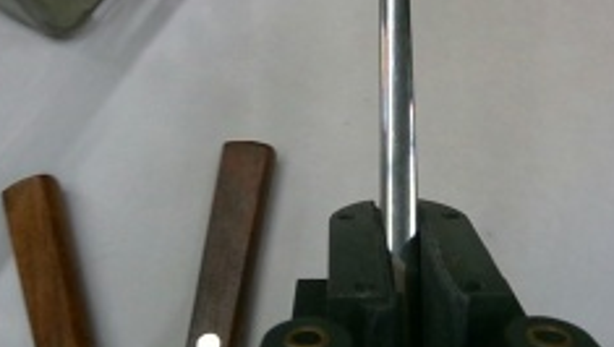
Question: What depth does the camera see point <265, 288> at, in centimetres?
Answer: 16.5 cm

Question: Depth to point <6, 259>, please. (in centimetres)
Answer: 17.8 cm

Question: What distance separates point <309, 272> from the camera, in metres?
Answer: 0.165 m

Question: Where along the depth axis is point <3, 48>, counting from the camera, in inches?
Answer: 8.3 in

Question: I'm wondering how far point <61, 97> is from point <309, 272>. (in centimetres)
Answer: 10.5 cm

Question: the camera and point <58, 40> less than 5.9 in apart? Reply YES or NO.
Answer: NO

